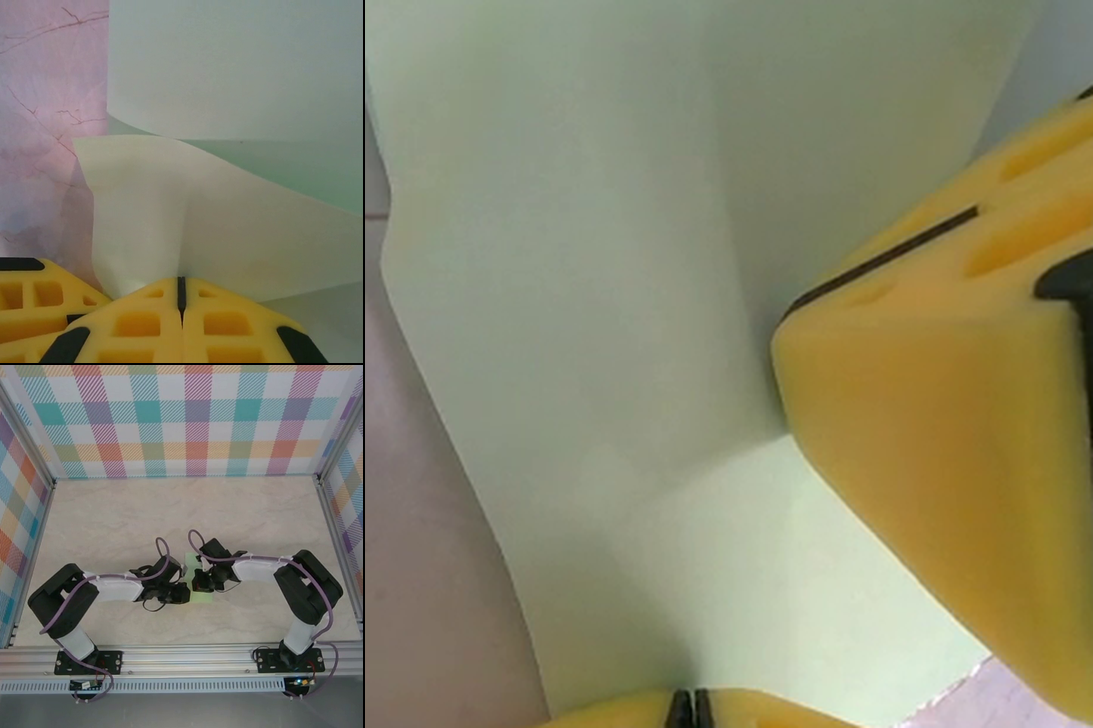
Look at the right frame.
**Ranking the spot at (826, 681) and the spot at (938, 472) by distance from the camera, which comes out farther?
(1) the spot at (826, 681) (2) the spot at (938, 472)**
1

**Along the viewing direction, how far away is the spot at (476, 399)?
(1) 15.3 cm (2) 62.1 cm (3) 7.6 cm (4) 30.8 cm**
3

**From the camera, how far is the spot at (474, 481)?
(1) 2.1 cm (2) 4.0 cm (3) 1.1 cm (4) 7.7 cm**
4

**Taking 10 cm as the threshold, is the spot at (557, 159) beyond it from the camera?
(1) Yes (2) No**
2

